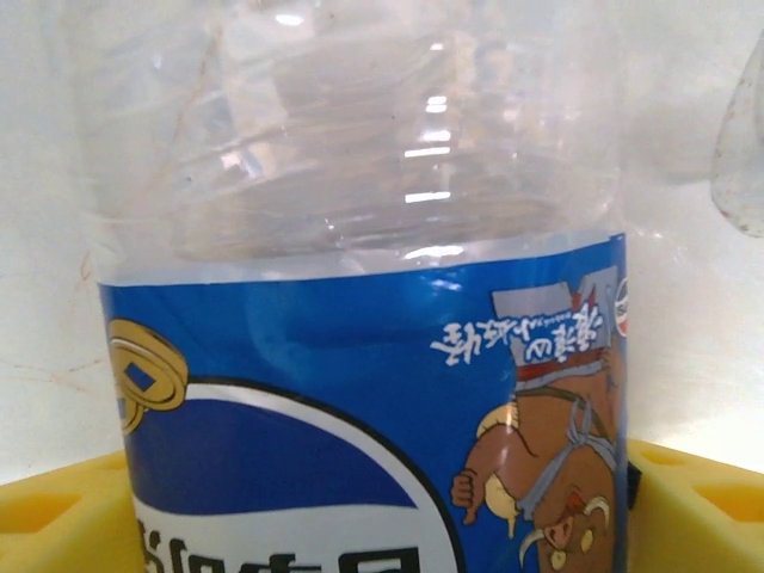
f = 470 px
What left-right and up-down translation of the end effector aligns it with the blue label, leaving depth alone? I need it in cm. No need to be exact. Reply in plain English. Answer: 0 centimeters to the right and 4 centimeters up, roughly.
